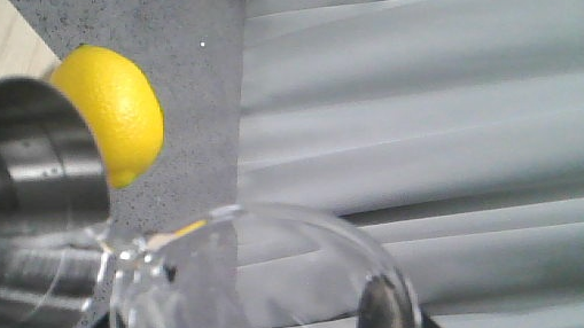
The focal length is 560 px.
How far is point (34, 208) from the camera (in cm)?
11.1
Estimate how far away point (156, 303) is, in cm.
10.7
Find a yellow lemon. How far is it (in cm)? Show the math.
Position in the image: (103, 83)
Edge pixels: (79, 47), (149, 165)
Span in pixels = √((149 - 79)² + (165 - 47)²) = 137 px
Physical span ≈ 8.1 cm
Distance = focal length × physical span / span in pixels = 560 × 8.1 / 137 = 33.1 cm
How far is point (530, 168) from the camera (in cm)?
62.9
